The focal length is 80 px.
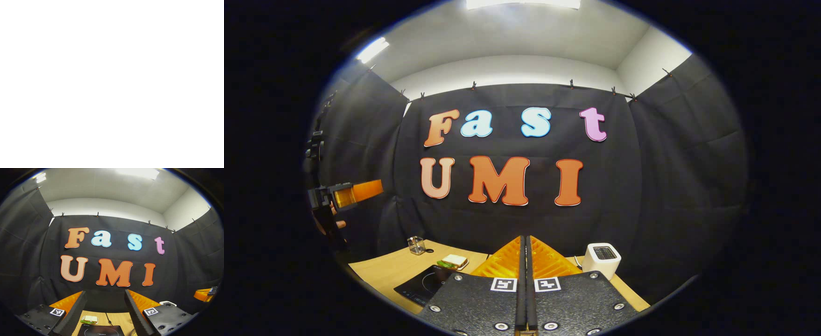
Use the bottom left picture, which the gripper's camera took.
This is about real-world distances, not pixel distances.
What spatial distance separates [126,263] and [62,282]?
74.2 centimetres

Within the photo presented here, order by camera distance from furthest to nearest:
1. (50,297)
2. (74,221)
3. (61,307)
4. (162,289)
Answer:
1. (74,221)
2. (162,289)
3. (50,297)
4. (61,307)

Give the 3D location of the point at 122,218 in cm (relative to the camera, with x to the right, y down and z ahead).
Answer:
(17.3, -57.2, 114.1)

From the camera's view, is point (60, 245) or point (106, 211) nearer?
point (60, 245)

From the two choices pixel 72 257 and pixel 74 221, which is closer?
pixel 72 257

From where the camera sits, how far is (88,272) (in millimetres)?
783

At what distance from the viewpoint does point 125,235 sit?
3.347ft

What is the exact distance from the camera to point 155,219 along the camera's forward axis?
2.10m

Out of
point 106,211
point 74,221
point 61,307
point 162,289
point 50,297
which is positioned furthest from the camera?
point 106,211

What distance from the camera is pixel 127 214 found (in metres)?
1.99

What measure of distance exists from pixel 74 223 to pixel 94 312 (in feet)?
4.30

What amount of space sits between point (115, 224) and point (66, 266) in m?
0.89

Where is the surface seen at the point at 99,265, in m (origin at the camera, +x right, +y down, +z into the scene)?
(-0.132, 0.163, 0.819)

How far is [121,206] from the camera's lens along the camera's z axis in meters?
2.02

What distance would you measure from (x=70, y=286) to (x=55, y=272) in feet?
0.85

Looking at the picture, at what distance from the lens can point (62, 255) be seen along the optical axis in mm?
805

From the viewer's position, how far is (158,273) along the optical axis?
874 millimetres

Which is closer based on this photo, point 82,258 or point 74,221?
point 82,258

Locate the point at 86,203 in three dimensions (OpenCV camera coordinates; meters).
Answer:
(-0.714, -1.694, 1.953)

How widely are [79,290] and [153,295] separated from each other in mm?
877

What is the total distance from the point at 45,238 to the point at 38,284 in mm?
679

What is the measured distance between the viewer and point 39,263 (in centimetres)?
64.6

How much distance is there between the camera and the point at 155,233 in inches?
44.09
